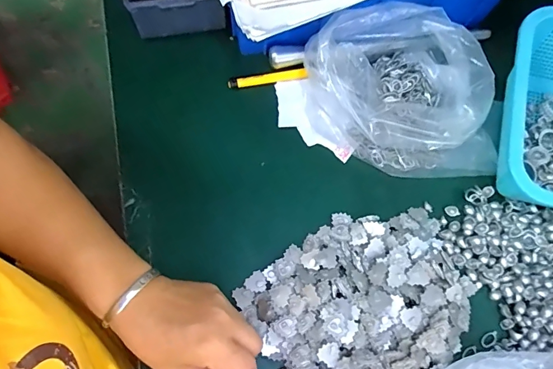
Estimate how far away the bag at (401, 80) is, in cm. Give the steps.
Edges: (308, 90), (495, 90)
Actual size ≈ 17.6 cm
Apparent size = 495 - 308 = 187 px
Focal length ≈ 410 px
Depth = focal length · actual size / apparent size = 410 · 17.6 / 187 = 38.6 cm
